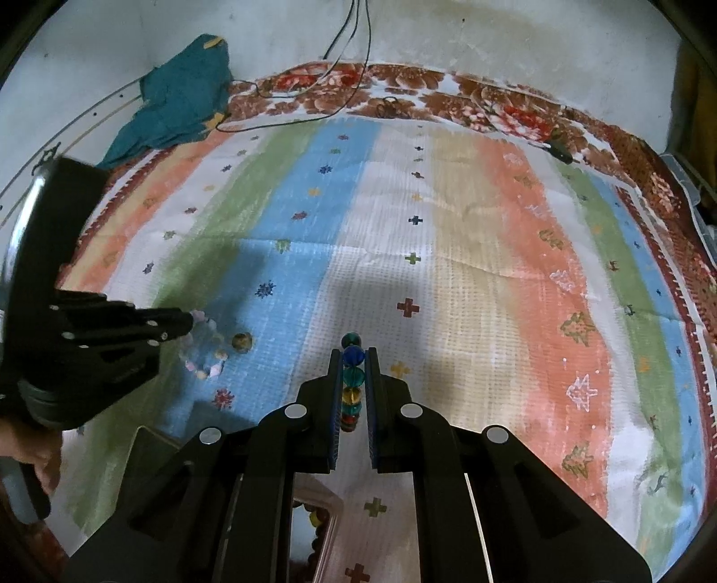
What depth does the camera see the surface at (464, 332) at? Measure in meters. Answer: About 0.229 meters.
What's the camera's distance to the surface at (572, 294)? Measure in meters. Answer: About 0.246 meters.
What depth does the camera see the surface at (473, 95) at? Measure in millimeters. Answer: About 553 millimeters.
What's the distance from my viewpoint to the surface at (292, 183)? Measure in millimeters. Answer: About 375 millimeters.
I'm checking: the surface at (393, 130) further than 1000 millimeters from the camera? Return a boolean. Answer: False
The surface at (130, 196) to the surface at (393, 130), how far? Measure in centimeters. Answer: About 57.2 centimeters.
